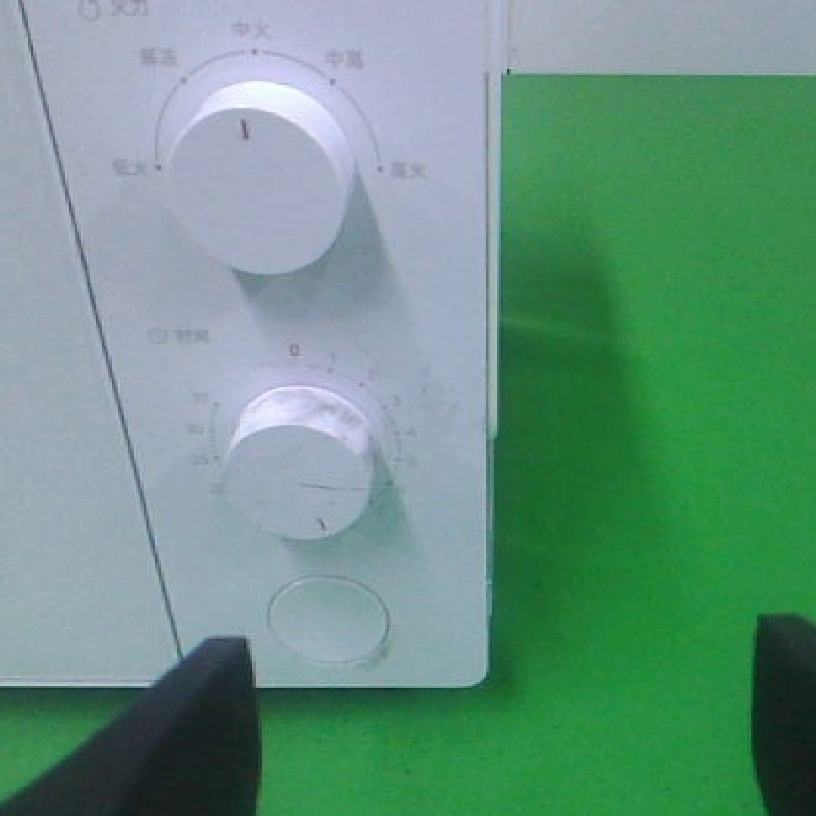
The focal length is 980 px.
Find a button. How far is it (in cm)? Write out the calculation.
Position in the image: (331, 620)
Edge pixels: (268, 621), (390, 621)
Span in pixels = 390 − 268 = 122 px
Physical span ≈ 3.6 cm
Distance = focal length × physical span / span in pixels = 980 × 3.6 / 122 = 28.9 cm
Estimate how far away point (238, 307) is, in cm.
23.3
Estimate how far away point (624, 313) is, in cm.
54.8
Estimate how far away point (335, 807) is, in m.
0.29
